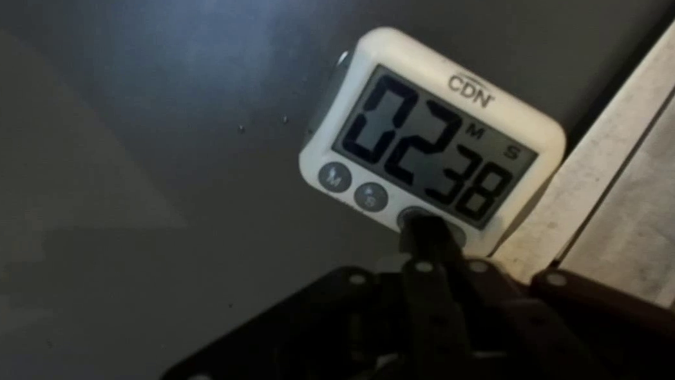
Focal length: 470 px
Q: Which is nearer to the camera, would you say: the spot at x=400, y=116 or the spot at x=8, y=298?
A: the spot at x=400, y=116
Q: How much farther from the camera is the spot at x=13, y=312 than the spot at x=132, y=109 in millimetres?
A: 41 millimetres
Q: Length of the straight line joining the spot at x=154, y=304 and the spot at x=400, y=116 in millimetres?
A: 151 millimetres
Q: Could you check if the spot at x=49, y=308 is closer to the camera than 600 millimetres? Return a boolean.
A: true
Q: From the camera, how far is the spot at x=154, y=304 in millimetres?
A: 228 millimetres
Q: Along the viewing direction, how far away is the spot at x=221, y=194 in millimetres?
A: 206 millimetres
